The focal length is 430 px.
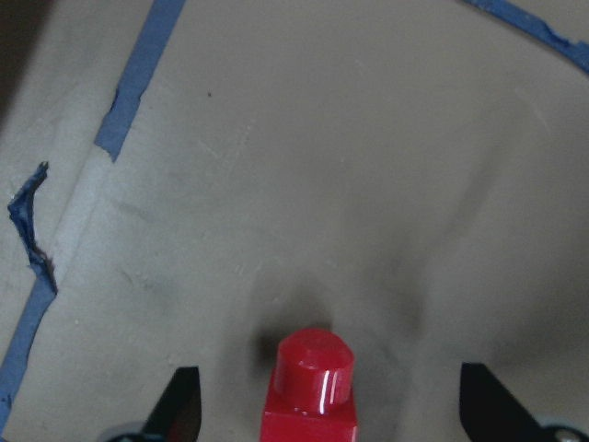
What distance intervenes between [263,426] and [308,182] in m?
0.083

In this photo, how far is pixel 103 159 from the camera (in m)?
0.158

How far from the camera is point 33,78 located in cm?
15.6

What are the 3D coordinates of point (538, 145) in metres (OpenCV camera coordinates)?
(0.084, -0.026, 0.149)

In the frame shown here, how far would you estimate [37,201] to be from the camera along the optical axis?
0.532 feet

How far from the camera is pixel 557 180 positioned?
0.493 ft

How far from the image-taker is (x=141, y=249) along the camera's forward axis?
0.162 m

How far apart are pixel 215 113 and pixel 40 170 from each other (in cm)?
7.0

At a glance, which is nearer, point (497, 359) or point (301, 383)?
point (301, 383)

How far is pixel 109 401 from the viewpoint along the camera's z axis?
0.565 feet

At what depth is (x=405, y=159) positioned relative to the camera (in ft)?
0.499

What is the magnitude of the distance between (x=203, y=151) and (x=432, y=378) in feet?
0.396

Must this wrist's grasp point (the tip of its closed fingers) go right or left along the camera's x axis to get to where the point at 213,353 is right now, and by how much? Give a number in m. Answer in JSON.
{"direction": "left", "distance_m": 0.044}

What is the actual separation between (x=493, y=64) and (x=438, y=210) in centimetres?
5.3

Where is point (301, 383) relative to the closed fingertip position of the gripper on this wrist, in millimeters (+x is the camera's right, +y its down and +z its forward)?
(-10, -5, -21)

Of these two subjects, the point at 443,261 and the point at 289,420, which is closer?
the point at 289,420

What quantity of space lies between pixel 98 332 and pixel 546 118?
183 mm

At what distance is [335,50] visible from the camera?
14.8 centimetres

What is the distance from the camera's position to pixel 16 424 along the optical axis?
176 millimetres

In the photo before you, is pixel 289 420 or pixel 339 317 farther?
pixel 339 317

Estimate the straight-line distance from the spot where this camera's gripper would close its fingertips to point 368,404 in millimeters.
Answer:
22

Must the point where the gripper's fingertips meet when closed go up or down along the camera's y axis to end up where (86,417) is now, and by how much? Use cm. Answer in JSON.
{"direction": "down", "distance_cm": 2.3}

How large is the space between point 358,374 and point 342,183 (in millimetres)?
73

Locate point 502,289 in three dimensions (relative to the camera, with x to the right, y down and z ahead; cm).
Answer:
(7.6, 2.5, 15.7)

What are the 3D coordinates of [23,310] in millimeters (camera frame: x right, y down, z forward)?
(-108, 36, 169)
